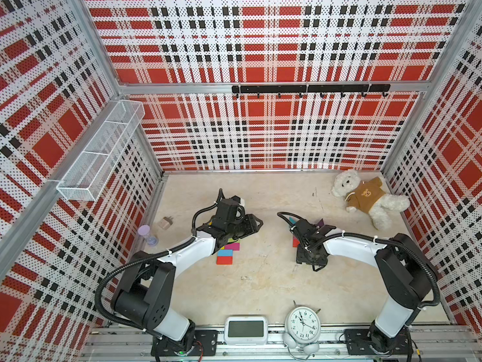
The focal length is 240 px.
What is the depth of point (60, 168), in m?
0.654
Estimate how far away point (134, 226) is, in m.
1.044
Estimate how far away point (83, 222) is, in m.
0.752
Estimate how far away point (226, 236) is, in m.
0.694
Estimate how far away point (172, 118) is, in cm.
104.1
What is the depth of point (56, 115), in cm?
65.7
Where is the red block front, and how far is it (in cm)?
(220, 260), 91.5 cm
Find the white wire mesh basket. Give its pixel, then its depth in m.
(85, 177), 0.702 m
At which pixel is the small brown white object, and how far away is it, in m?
(165, 223), 1.015 m
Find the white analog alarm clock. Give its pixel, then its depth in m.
(302, 323), 0.746 m
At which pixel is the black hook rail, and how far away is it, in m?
(236, 90), 0.899 m
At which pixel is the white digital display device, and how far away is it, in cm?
(254, 330), 72.9 cm
